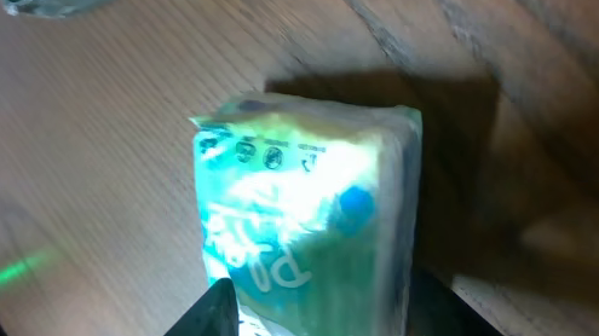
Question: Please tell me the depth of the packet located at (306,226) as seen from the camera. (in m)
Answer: 0.075 meters.

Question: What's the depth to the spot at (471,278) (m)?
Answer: 0.098 meters.

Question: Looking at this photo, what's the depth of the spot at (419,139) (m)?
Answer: 0.082 meters.

